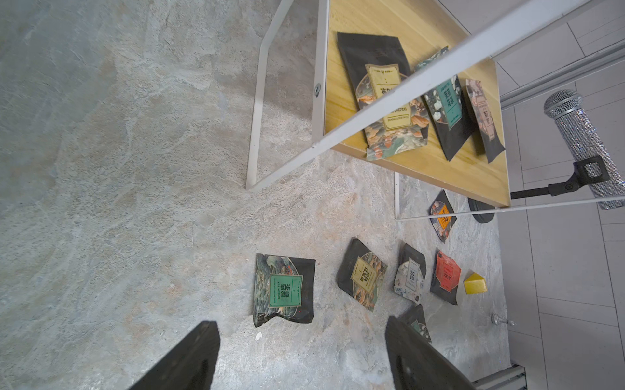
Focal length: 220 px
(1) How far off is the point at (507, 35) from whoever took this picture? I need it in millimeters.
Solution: 66 mm
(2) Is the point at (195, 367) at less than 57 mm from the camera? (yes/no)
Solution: no
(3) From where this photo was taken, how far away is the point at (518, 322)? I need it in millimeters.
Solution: 585 mm
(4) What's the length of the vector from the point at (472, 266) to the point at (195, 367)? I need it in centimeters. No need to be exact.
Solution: 62 cm
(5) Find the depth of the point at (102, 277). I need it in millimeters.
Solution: 195 mm
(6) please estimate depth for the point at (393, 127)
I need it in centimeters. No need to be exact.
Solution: 17 cm
